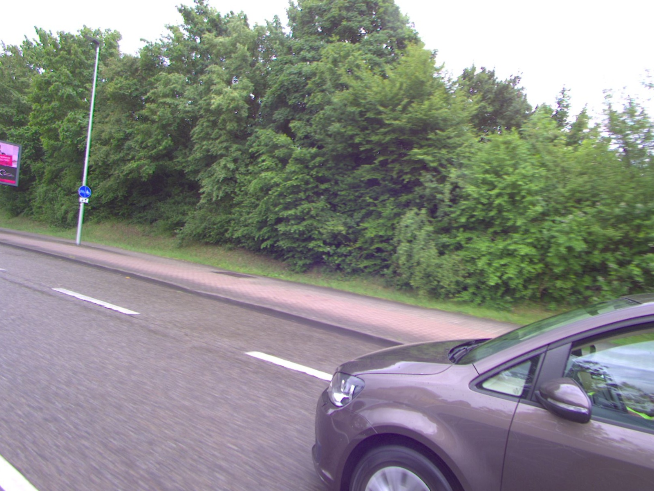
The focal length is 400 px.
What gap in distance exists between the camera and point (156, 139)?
22.4m

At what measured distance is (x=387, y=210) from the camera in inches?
635

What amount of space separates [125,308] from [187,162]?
1669cm

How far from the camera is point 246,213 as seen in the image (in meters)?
20.4

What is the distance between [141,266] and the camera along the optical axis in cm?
1578

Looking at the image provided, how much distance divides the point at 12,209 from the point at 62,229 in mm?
11574

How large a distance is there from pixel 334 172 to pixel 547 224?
8.67m

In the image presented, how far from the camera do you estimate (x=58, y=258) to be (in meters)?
16.1

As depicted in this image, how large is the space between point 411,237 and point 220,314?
8.62m

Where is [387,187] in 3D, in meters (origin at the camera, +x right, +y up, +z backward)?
(2.47, 2.25, -16.30)

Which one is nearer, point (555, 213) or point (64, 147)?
point (555, 213)

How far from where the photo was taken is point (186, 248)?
78.7 ft

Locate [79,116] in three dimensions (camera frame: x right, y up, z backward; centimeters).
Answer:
(-1646, 828, -2832)

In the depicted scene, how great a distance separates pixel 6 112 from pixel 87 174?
8935 millimetres

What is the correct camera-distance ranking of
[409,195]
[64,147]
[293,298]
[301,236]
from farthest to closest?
[64,147] > [301,236] > [409,195] > [293,298]

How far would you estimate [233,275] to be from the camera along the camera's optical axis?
1581 centimetres

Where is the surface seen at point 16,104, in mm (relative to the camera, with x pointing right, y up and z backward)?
(-25570, 11179, -35368)

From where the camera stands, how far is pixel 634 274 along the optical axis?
10863 mm

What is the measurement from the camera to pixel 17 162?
2937cm

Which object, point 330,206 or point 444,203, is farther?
point 330,206

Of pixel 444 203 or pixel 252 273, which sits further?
pixel 252 273

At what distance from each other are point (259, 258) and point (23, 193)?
97.4 feet

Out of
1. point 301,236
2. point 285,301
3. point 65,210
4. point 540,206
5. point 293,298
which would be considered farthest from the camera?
point 65,210
